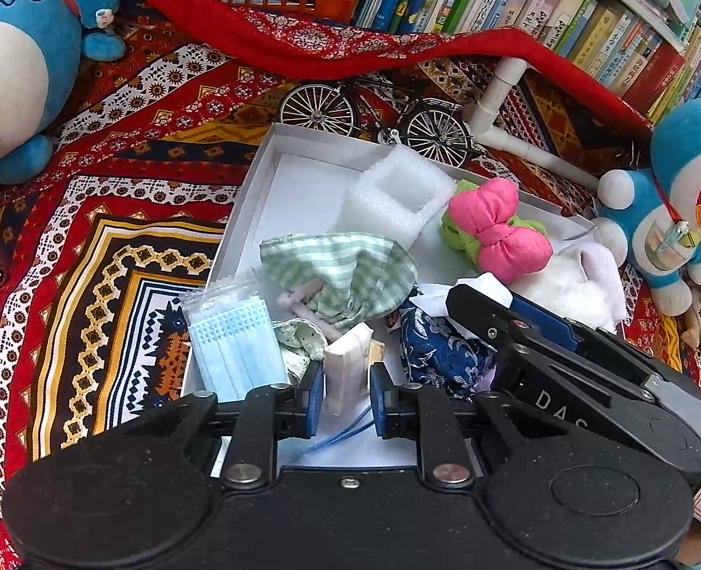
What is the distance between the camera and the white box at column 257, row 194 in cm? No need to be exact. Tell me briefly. 22 cm, roughly.
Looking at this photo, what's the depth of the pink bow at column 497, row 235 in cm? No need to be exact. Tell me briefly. The camera is 20 cm from the pink bow at column 497, row 235.
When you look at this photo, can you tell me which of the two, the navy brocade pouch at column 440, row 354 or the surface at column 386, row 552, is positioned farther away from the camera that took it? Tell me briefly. The navy brocade pouch at column 440, row 354 is farther.
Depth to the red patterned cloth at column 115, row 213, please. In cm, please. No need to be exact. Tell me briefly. The camera is 21 cm from the red patterned cloth at column 115, row 213.
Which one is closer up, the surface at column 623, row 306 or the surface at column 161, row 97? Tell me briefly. The surface at column 623, row 306 is closer to the camera.
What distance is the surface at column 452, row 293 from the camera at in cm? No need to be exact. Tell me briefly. It's 18 cm away.
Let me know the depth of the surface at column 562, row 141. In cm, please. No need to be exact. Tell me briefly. That's 34 cm.
